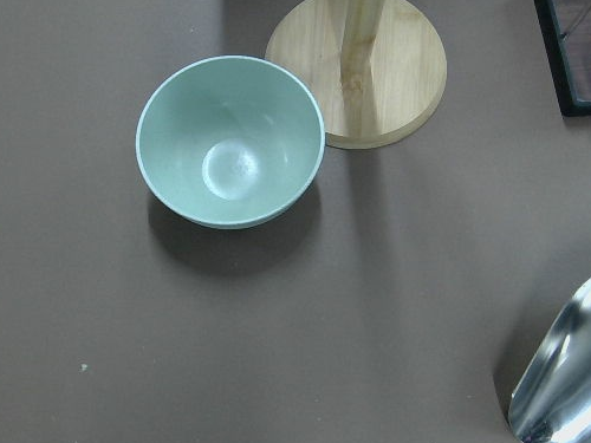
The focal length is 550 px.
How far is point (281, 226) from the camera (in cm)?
42.3
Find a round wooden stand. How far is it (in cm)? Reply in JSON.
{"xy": [396, 58], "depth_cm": 44.9}
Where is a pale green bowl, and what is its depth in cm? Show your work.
Pixel: (175, 112)
Edge pixels: (136, 142), (324, 142)
Size in the image = 324 - 136 = 188 px
Physical size ≈ 13.3 cm
Depth = focal length * physical size / size in the image = 550 * 13.3 / 188 = 38.9 cm
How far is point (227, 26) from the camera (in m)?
0.479
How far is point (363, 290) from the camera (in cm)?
40.6
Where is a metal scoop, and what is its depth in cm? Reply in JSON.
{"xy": [573, 390], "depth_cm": 35.6}
